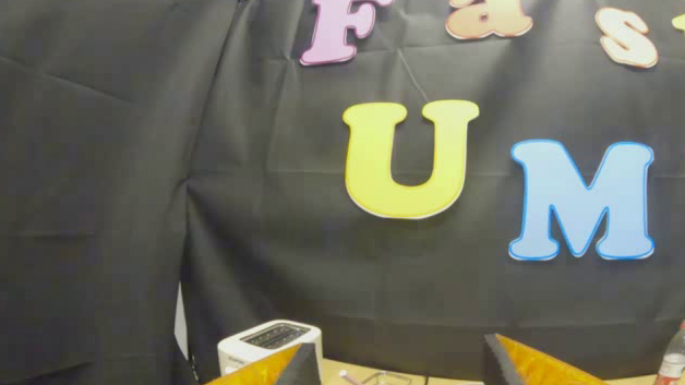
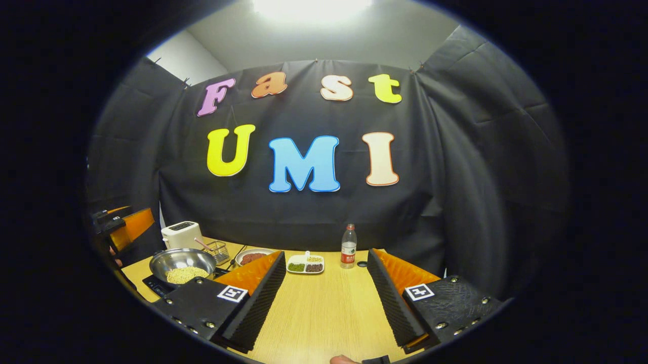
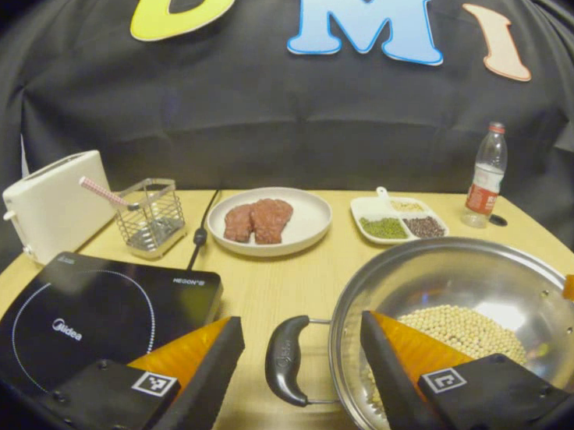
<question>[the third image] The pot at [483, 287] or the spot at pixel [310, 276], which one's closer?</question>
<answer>The pot at [483, 287].</answer>
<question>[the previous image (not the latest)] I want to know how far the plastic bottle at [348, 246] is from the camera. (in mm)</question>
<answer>~596 millimeters.</answer>
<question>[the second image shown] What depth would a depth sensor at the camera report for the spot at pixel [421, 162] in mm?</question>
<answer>~730 millimeters.</answer>
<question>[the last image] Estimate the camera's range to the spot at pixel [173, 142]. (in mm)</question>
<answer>~553 millimeters.</answer>
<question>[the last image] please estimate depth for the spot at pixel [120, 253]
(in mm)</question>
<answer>~383 millimeters.</answer>
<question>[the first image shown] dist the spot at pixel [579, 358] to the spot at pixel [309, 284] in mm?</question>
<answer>~753 millimeters.</answer>
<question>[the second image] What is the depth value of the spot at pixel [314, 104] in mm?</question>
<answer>~774 millimeters.</answer>
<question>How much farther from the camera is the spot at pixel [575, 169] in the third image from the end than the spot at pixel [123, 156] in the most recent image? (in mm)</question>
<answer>131 millimeters.</answer>
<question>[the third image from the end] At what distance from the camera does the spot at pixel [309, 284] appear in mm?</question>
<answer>~930 millimeters.</answer>
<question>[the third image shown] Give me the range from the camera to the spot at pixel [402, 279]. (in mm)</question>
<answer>~238 millimeters.</answer>
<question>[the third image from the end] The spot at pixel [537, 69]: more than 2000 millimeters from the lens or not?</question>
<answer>No.</answer>
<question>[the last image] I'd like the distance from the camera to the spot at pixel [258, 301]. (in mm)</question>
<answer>~297 millimeters.</answer>
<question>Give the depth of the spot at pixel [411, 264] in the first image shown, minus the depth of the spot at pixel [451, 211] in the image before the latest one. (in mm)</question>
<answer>252 millimeters.</answer>
